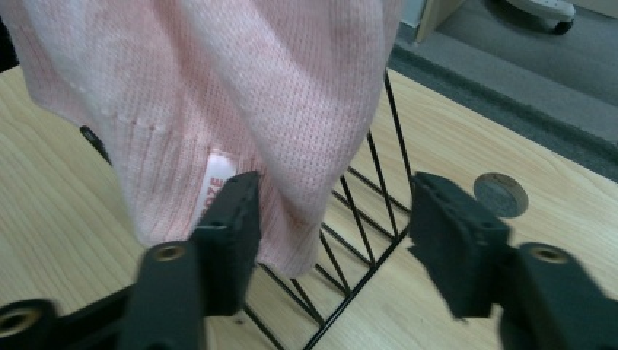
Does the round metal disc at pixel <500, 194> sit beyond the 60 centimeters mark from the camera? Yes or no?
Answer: No
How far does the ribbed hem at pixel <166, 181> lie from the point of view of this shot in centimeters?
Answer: Approximately 13.7 centimeters
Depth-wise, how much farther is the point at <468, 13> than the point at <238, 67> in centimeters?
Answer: Approximately 135.6 centimeters
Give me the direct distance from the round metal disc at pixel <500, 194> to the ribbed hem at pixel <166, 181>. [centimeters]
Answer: Approximately 29.5 centimeters
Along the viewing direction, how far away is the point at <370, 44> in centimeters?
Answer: Approximately 9.8 centimeters
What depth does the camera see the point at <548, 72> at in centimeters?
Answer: Approximately 124.0 centimeters
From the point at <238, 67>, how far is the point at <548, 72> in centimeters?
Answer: Approximately 153.9 centimeters
